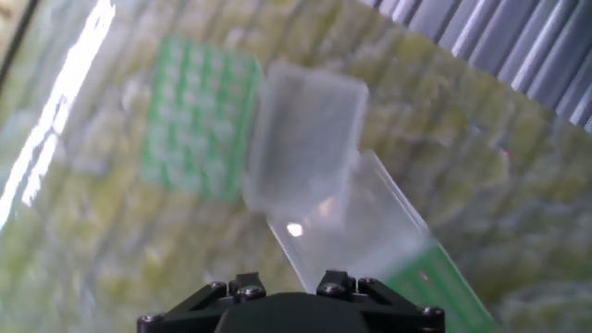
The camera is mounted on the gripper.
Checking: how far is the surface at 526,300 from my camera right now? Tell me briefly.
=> 0.501m or so.
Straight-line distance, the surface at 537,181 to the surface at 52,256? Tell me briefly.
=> 0.588m or so.
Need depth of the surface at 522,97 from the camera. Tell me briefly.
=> Somewhere near 0.486m.
